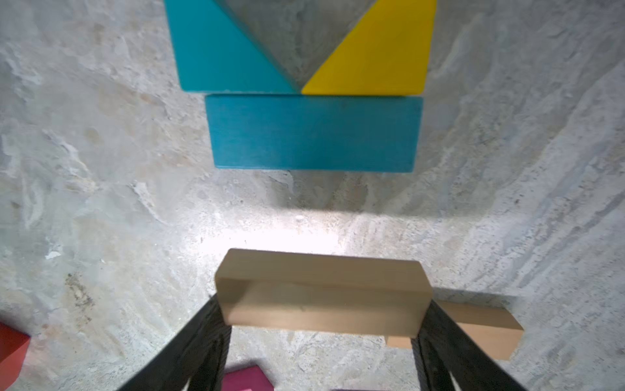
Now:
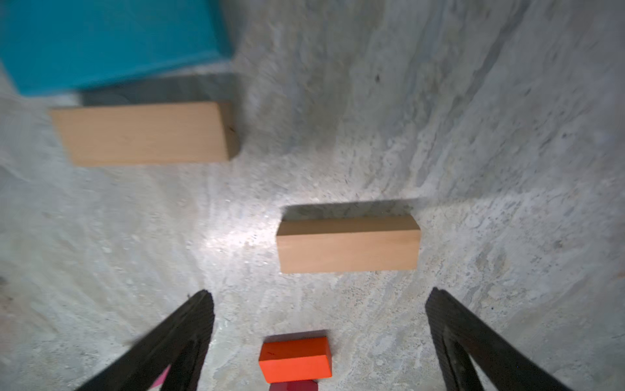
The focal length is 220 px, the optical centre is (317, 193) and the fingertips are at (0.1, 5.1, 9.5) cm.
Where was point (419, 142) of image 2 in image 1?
[533, 254]
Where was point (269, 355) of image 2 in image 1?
out of view
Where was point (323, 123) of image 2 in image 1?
[458, 225]
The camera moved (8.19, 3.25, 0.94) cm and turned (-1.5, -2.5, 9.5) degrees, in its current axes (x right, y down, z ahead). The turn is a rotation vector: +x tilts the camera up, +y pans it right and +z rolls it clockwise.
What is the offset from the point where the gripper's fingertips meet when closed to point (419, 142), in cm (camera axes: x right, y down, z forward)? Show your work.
In image 1: (533, 254)
Lens distortion: small
Corrected for the turn = (533, 254) rotated by (1.5, 2.5, -9.5) degrees = (559, 212)
Shift in x = 559 - 419 = 140 px
Pixels from centre = 559 - 317 = 242 px
Depth = (focal length * move right - pixels from centre * move ahead) / shift = (220 * 8.19 - 242 * 0.94) / 140 = (1801.8 - 227.48) / 140 = 1574.32 / 140 = 11.2 cm
Right of the camera ≈ 5.1 cm
Down from the camera ≈ -2.4 cm
Offset = (right, down, depth) - fingertips = (5.1, -2.4, 11.2) - (0.1, 5.1, 9.5) = (5.0, -7.5, 1.7) cm
Between the fingers? no
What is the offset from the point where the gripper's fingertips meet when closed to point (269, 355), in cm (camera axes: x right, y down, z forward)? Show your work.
In image 1: out of view, so can't triangulate
Depth by eye ≈ 15.6 cm
Right of the camera ≈ -3.4 cm
Down from the camera ≈ 10.7 cm
Offset = (right, down, depth) - fingertips = (-3.4, 10.7, 15.6) - (0.1, 5.1, 9.5) = (-3.5, 5.6, 6.1) cm
Between the fingers? no
